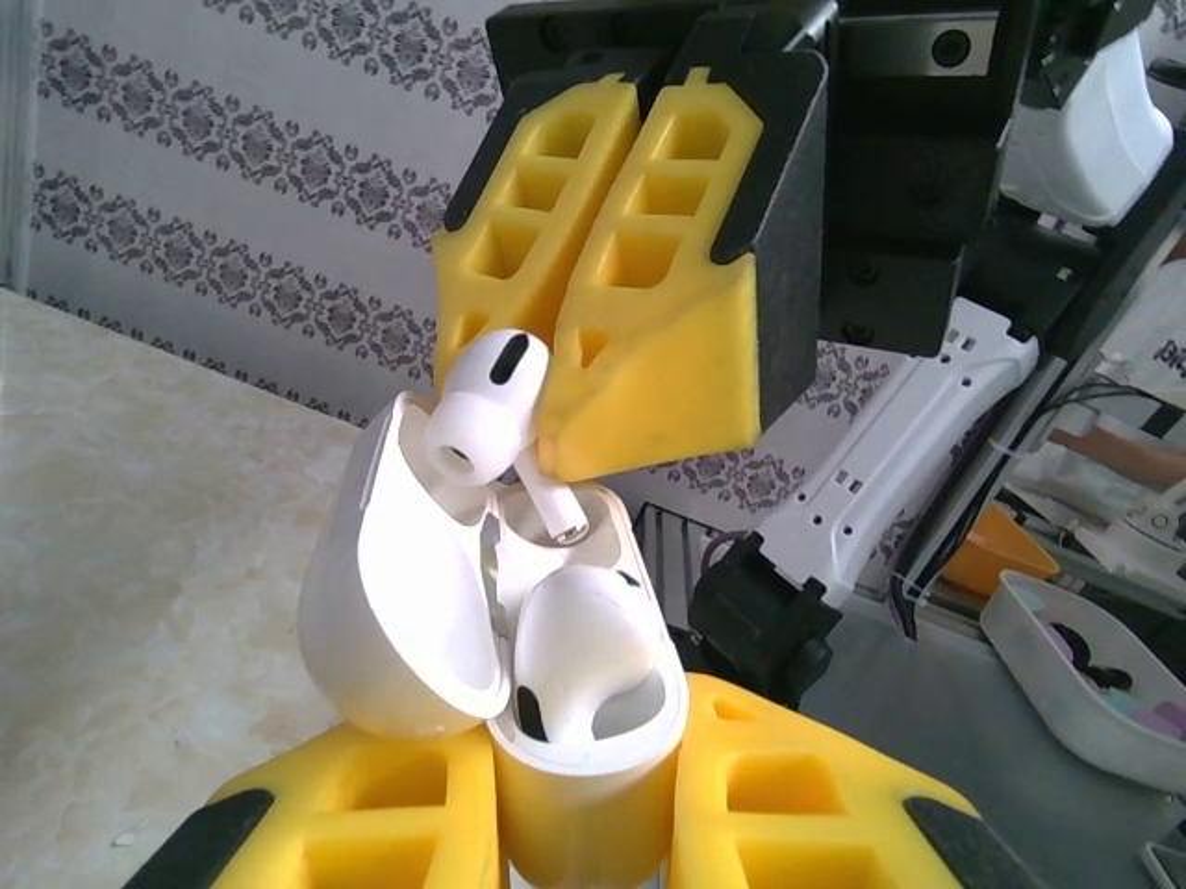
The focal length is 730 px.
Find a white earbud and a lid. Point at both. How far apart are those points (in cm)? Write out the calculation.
White earbud: pixel (586, 639), depth ≈ 7.1 cm
Lid: pixel (421, 578), depth ≈ 7.3 cm
Gap in the image plane ≈ 1.7 cm
Depth gap = 7.3 − 7.1 = 0.2 cm
Total distance = √(gap in the image plane² + depth gap²) = √(1.7² + 0.2²) = 1.7 cm
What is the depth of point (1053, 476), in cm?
124.0
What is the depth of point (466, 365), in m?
0.098
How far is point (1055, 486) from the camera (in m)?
1.241
